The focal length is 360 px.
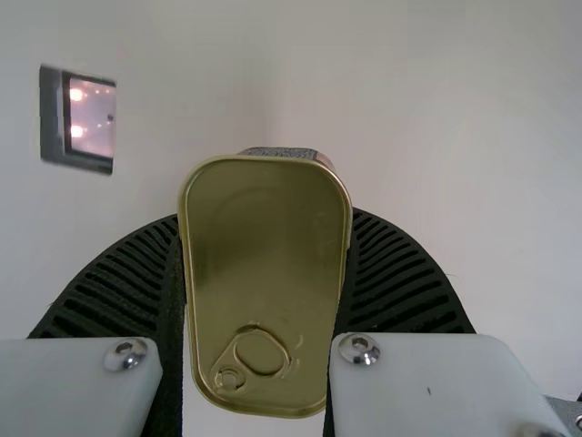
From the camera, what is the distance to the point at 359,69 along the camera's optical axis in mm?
202

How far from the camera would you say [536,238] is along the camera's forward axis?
0.221 metres

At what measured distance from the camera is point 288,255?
0.115m

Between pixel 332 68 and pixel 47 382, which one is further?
pixel 332 68

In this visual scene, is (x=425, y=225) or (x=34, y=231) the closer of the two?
(x=425, y=225)

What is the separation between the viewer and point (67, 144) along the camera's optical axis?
0.234 m

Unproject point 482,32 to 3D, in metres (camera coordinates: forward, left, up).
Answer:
(0.191, -0.104, 0.098)

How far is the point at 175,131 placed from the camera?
22.2 cm

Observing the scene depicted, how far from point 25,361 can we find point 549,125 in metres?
0.252

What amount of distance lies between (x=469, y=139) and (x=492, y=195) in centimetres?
3.8

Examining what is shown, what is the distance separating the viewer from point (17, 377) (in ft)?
0.200

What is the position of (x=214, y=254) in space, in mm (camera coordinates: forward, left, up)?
(116, 25, -14)

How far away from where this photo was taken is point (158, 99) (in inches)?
8.55

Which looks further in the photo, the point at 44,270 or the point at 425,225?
the point at 44,270

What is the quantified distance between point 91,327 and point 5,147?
228mm

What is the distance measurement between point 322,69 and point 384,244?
13.3 cm

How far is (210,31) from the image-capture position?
20.3cm
